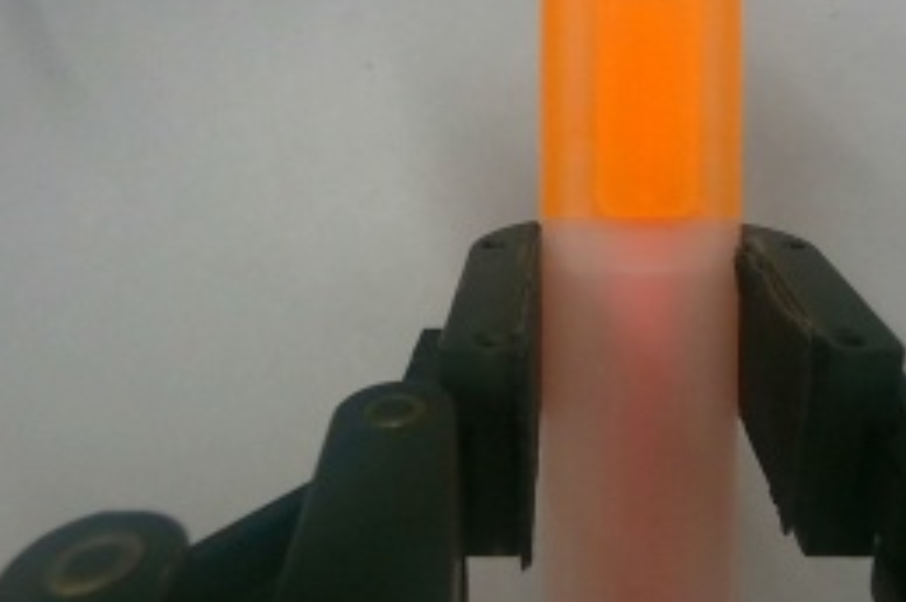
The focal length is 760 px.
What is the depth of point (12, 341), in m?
0.141
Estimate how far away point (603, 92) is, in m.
0.084
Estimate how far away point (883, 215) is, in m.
0.137
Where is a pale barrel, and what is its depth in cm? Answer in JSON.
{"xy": [638, 418], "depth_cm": 8.6}
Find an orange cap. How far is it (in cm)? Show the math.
Location: (638, 89)
Opposite edges: (540, 84), (739, 84)
Size in pixels = 739 - 540 = 199 px
Real size ≈ 2.2 cm
Distance = focal length × real size / size in pixels = 760 × 2.2 / 199 = 8.4 cm
